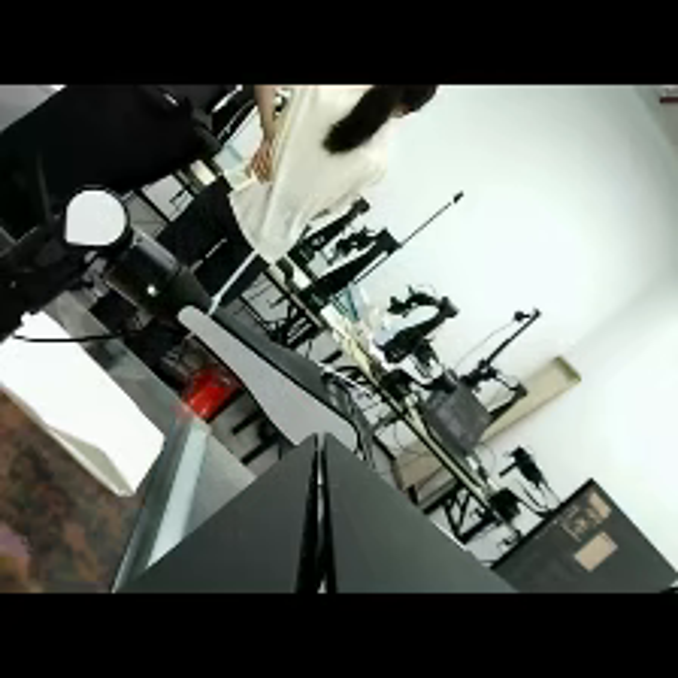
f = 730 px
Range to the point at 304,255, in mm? 3319 millimeters
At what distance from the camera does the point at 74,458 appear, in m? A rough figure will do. 0.90 meters
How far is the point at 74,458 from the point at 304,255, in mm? 2495 millimeters
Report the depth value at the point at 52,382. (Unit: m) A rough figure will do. 0.95 meters
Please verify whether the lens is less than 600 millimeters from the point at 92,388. Nope
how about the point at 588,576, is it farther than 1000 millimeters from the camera Yep
